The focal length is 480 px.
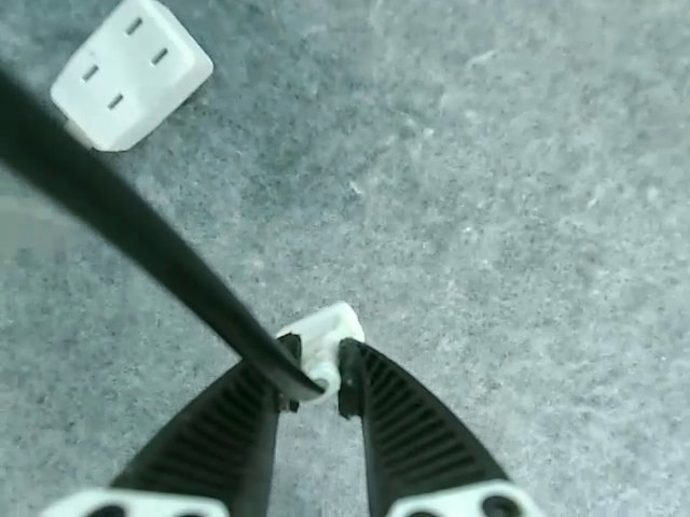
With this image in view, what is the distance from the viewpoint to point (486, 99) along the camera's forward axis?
18.4cm

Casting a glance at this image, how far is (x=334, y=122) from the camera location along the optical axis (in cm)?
18.3

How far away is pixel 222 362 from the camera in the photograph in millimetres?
196

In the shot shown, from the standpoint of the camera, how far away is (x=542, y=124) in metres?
0.186

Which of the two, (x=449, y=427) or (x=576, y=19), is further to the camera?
(x=576, y=19)

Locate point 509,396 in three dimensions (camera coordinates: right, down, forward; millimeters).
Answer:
(63, 57, 200)

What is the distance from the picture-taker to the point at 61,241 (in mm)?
188

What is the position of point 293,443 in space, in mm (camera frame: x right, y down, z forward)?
(-26, 76, 202)

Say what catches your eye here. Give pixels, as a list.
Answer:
- white two-prong plug [322, 330]

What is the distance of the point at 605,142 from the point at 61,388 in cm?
23.5

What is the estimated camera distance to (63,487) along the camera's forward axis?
0.203 metres

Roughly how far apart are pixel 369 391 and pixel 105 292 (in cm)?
13.1

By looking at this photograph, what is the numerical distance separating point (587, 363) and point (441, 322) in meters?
0.062

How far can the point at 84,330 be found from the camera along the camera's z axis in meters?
0.193

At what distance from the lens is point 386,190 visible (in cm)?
18.7

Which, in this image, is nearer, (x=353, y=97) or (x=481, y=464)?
(x=481, y=464)

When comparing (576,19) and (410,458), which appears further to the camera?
(576,19)

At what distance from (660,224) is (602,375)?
65mm
